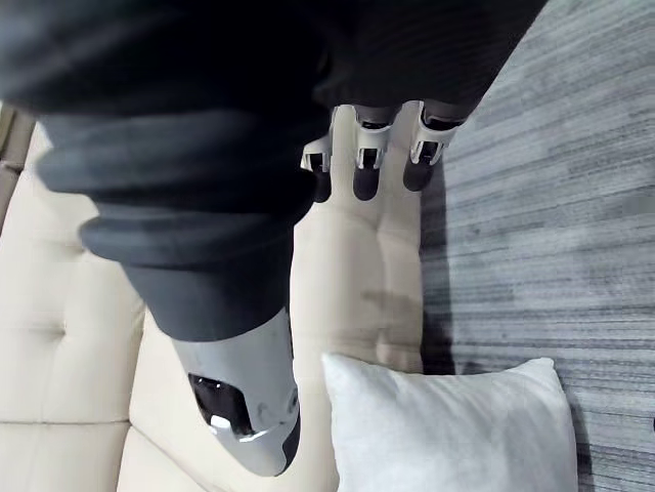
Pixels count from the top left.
What's the range from the camera to the surface at (361, 282)?
49.4 centimeters
What's the length of the vector from the surface at (580, 374) to the surface at (113, 293)?
100.7 centimeters
From the camera's point of view, is the surface at (580, 374) or the surface at (215, 379) farther away?
The surface at (580, 374)
Which would the camera see as farther away: the surface at (113, 293) or the surface at (504, 286)?
The surface at (113, 293)
the depth at the surface at (49, 433)?
71.0 centimeters
What's the depth to the surface at (641, 382)?
42.2 centimeters
Report the point-to-point distance between the surface at (215, 379) and the surface at (49, 433).
96.8 centimeters
